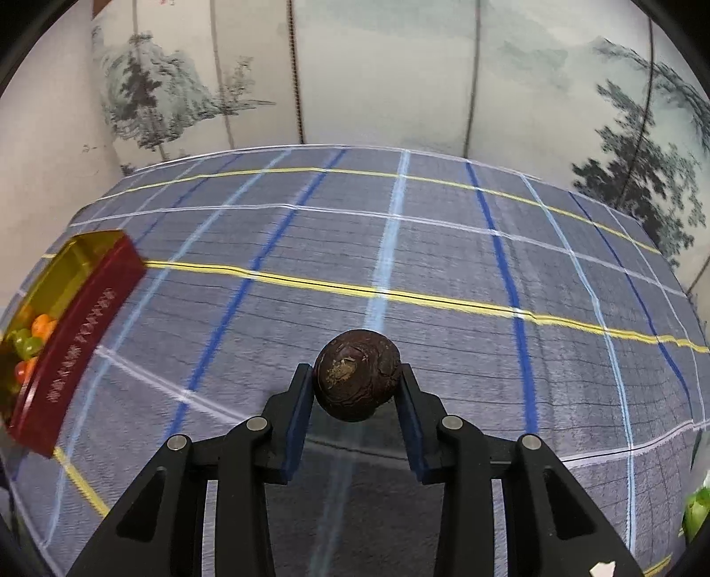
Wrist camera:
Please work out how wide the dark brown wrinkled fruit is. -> I'd say 1.5 inches.
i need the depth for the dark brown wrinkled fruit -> It's roughly 4.0 inches from the lens.
